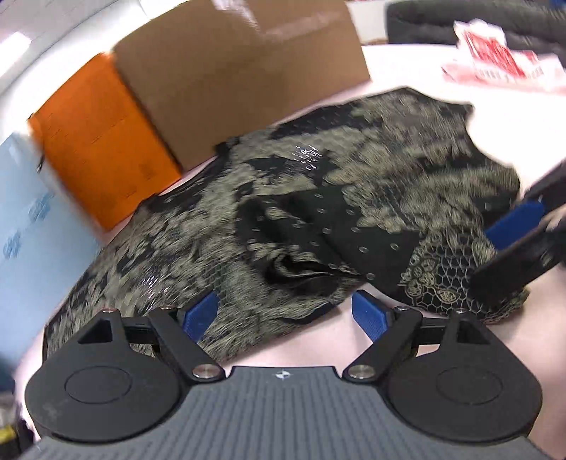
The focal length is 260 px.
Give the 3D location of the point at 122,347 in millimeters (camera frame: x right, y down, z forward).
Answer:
(-50, 35, 63)

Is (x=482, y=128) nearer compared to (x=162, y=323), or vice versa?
(x=162, y=323)

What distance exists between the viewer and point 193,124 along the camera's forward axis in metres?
0.40

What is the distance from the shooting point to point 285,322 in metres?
0.17

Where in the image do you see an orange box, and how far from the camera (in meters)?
(103,142), 0.346 meters

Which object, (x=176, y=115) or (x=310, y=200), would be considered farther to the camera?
(x=176, y=115)

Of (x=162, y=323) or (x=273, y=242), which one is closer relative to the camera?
(x=162, y=323)

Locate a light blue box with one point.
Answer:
(32,248)

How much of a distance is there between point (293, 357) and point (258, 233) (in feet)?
0.39

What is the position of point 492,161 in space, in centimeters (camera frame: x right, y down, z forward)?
(20.6, -7.2, 19.3)

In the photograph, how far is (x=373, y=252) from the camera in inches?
7.02

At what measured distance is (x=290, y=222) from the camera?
225 mm

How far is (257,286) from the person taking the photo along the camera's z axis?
0.647 ft

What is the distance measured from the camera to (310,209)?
8.91 inches

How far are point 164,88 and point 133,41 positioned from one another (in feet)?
0.34

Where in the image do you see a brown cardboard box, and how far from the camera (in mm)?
(241, 71), 365 mm

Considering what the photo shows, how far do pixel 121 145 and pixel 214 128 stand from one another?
16.9 cm

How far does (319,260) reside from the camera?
192 millimetres

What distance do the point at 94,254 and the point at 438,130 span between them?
0.56 metres

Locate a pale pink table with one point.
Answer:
(354, 343)

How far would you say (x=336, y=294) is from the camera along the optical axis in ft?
0.56
